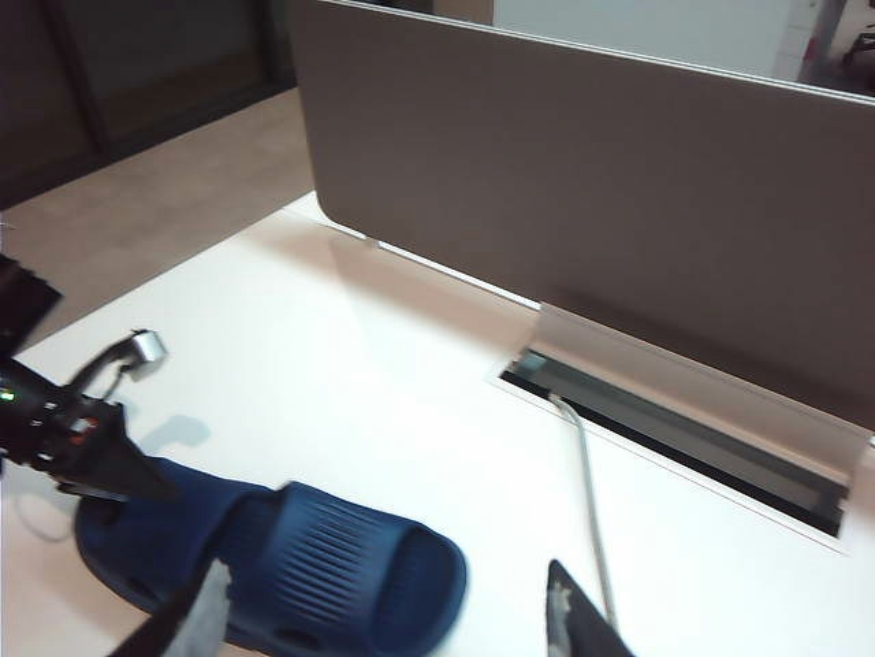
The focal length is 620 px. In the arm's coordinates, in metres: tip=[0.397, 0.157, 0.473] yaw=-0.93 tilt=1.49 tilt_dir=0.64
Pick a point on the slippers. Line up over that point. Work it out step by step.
Slippers: at (343, 567)
Spot straight below the gripper: below the image
Gap right in the image ~ -0.066 m
Gap up in the image ~ 0.205 m
Image right, in the arm's axes = (cos(yaw), sin(yaw)) = (cos(-0.93), sin(-0.93)) = (0.598, -0.802)
Image up, in the arm's axes = (-sin(yaw), cos(yaw)) = (0.802, 0.598)
Move = gap right * image right + gap up * image up = -0.066 * (0.598, -0.802) + 0.205 * (0.802, 0.598) = (0.125, 0.176) m
Target = tip + move = (0.397, 0.157) + (0.125, 0.176) = (0.522, 0.333) m
Length of the move = sqrt(0.125**2 + 0.176**2) = 0.216 m
Lined up before moving (within 0.02 m)? 0.216 >= 0.02, so no
